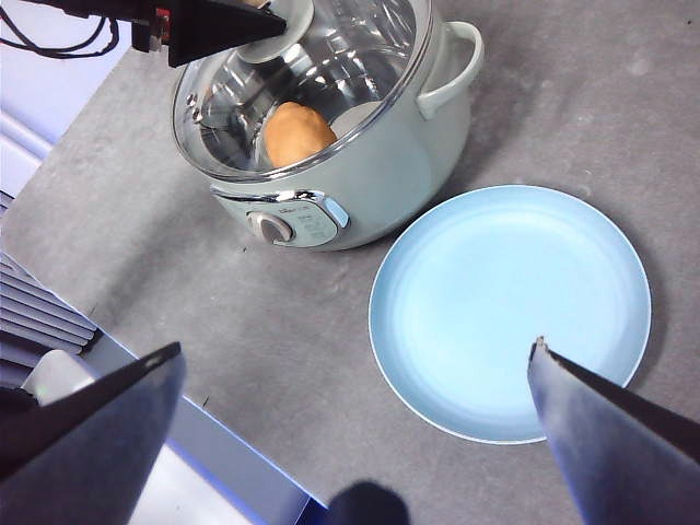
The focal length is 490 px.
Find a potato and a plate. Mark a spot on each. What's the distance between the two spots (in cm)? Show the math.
Potato: at (298, 131), depth ~ 41.3 cm
Plate: at (510, 311), depth ~ 38.2 cm
Difference across the image ~ 22.3 cm
Depth difference = 41.3 - 38.2 = 3.1 cm
Total distance = sqrt(difference across the image**2 + depth difference**2) = sqrt(22.3**2 + 3.1**2) = 22.5 cm
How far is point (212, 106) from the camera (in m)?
0.471
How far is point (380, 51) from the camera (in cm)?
48.4
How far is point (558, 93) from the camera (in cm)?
45.6
